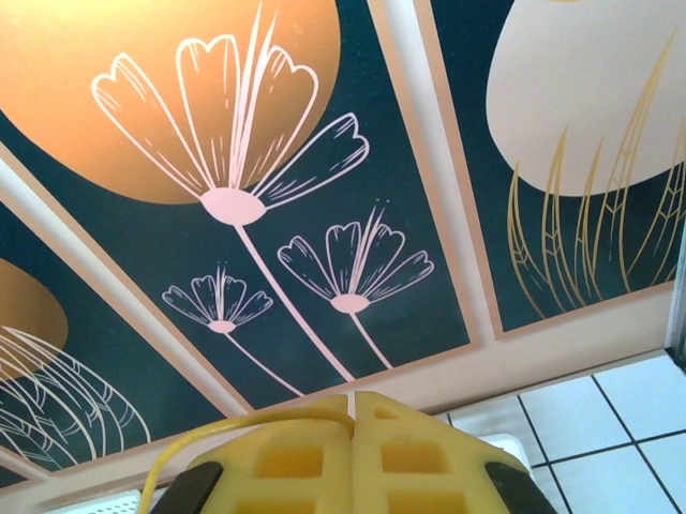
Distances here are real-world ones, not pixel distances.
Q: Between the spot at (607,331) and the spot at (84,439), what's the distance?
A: 735 mm
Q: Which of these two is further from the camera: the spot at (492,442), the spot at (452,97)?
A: the spot at (492,442)
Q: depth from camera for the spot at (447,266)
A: 458 mm
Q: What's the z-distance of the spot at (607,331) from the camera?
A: 549 mm
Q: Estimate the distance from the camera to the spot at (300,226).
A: 411 mm
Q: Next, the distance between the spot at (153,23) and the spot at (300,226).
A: 200 mm
